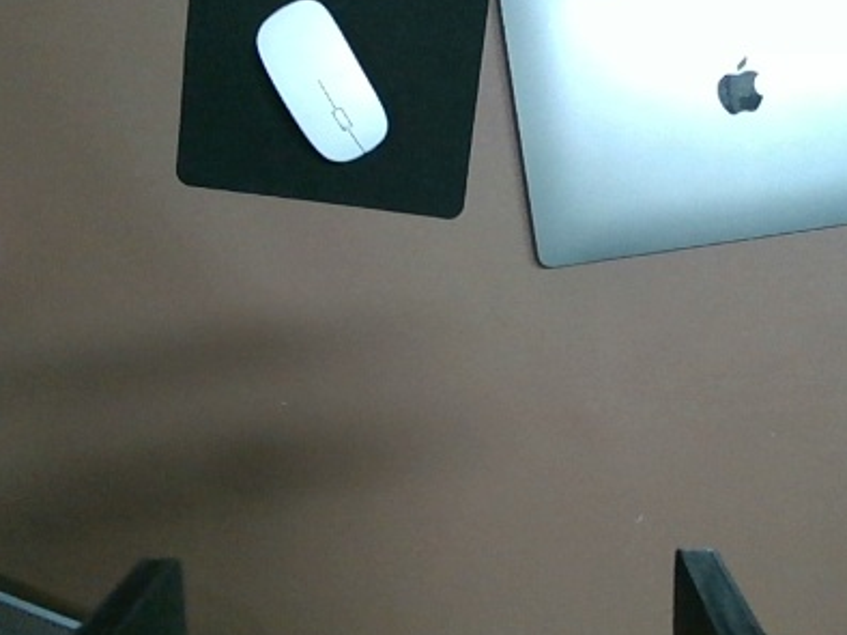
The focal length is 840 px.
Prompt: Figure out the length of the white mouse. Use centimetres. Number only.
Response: 11.3

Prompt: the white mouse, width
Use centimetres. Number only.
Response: 5.8

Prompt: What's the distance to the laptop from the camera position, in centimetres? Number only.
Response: 57.0

